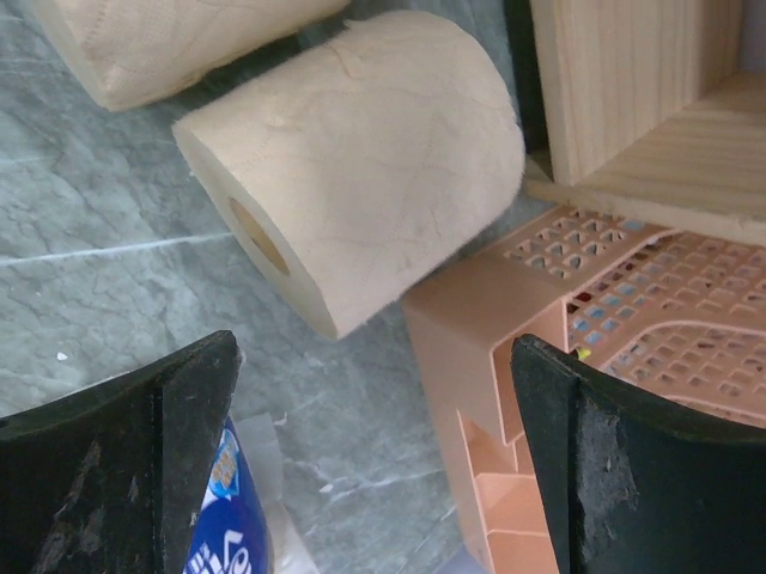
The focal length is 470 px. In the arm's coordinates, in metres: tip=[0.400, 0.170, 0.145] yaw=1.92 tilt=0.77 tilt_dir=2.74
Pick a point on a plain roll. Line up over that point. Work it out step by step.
Plain roll: pixel (360, 160)
Going straight down, the gripper lands at: (337, 304)
Error right in the picture ≈ 0.011 m
Error up in the picture ≈ 0.051 m
Picture right, in the arm's axes = (cos(yaw), sin(yaw)) = (cos(1.92), sin(1.92)) = (-0.342, 0.940)
Picture up, in the arm's axes = (-sin(yaw), cos(yaw)) = (-0.940, -0.342)
Move = error right × picture right + error up × picture up = 0.011 × (-0.342, 0.940) + 0.051 × (-0.940, -0.342) = (-0.052, -0.007) m
Goal = tip + move = (0.400, 0.170) + (-0.052, -0.007) = (0.348, 0.163) m
Distance to move = √((-0.052)² + (-0.007)²) = 0.052 m
Lined up already (within 0.02 m)? 0.052 ≥ 0.02, so no
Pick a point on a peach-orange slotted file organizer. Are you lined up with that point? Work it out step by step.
Peach-orange slotted file organizer: pixel (663, 304)
Going straight down, the gripper lands at: (337, 304)
Error right in the picture ≈ 0.305 m
Error up in the picture ≈ -0.078 m
Picture right, in the arm's axes = (cos(yaw), sin(yaw)) = (cos(1.92), sin(1.92)) = (-0.342, 0.940)
Picture up, in the arm's axes = (-sin(yaw), cos(yaw)) = (-0.940, -0.342)
Move = error right × picture right + error up × picture up = 0.305 × (-0.342, 0.940) + (-0.078) × (-0.940, -0.342) = (-0.031, 0.313) m
Goal = tip + move = (0.400, 0.170) + (-0.031, 0.313) = (0.369, 0.483) m
Distance to move = √((-0.031)² + 0.313²) = 0.315 m
Lined up (within 0.02 m)? 0.315 ≥ 0.02, so no
